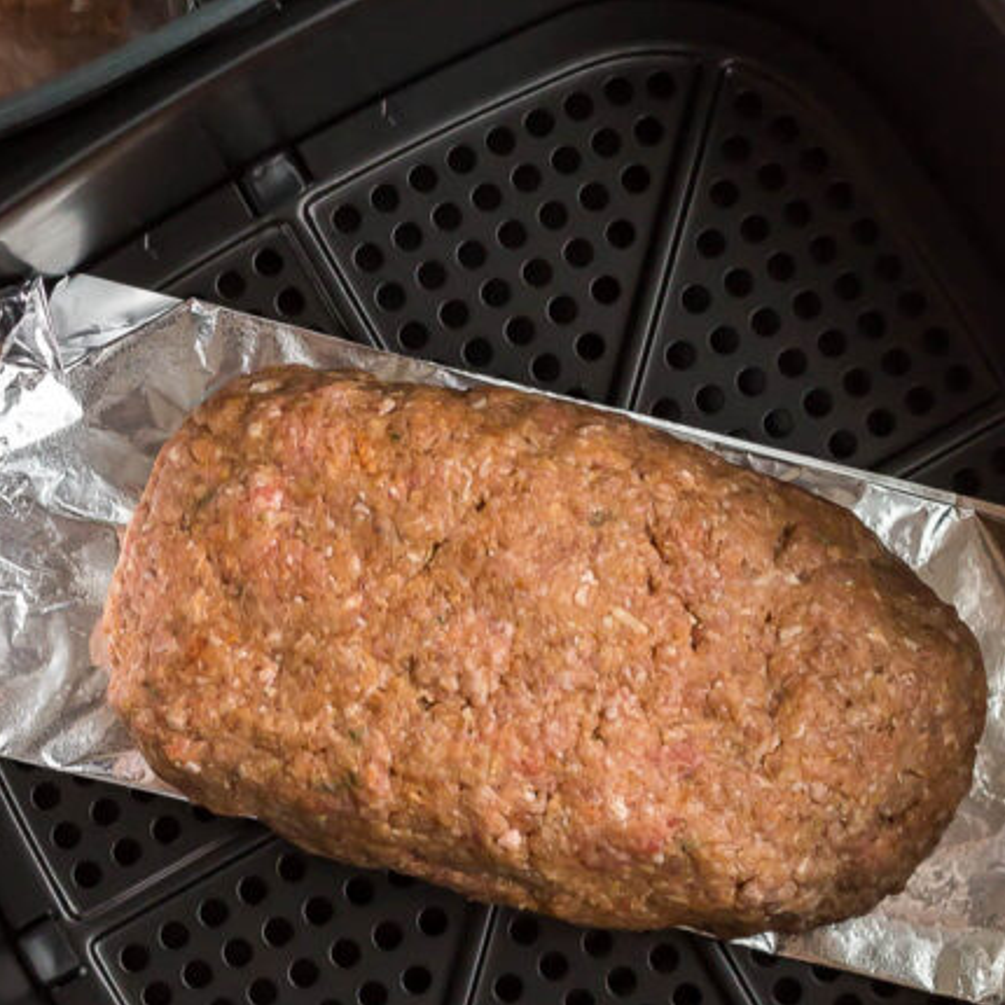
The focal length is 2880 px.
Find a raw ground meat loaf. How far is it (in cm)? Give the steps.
Position in the image: (538, 655)
Opposite edges: (120, 555), (971, 765)
Size in pixels = sqrt((971 - 120)^2 + (765 - 555)^2) = 877 px
Physical size ≈ 17.5 cm
Depth = focal length * physical size / size in pixels = 2880 * 17.5 / 877 = 57.5 cm
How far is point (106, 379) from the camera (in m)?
0.62
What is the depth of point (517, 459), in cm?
57.9
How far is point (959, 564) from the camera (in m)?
0.61
